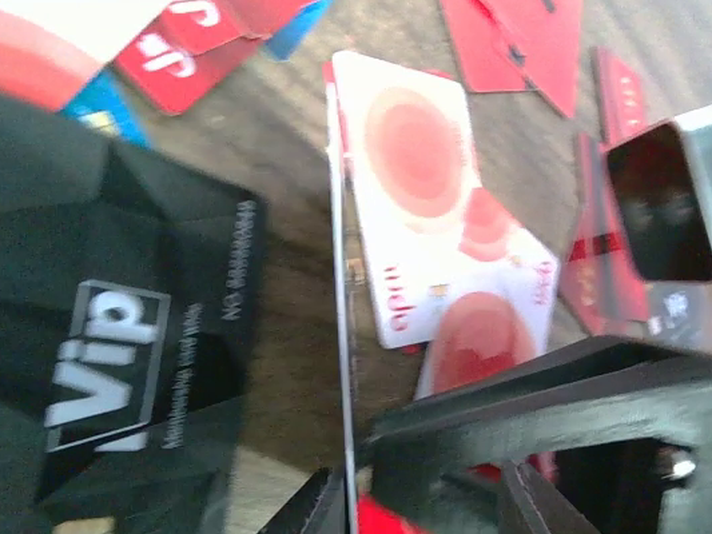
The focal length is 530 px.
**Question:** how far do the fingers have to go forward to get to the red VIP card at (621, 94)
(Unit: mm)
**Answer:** Estimated 229 millimetres.

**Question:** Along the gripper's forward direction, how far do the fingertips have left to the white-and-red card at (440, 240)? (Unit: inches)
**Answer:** Roughly 3.4 inches.

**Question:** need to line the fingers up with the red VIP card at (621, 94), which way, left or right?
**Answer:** For the red VIP card at (621, 94), it's right.

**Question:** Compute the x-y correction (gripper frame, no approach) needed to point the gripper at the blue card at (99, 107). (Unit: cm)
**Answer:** The in-plane displacement from the gripper axis to the blue card at (99, 107) amounts to 6.5 centimetres left and 6.4 centimetres up.

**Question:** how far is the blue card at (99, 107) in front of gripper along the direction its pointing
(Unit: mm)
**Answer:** 39 millimetres forward.

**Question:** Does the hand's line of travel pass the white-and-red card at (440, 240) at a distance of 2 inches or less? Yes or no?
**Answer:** yes

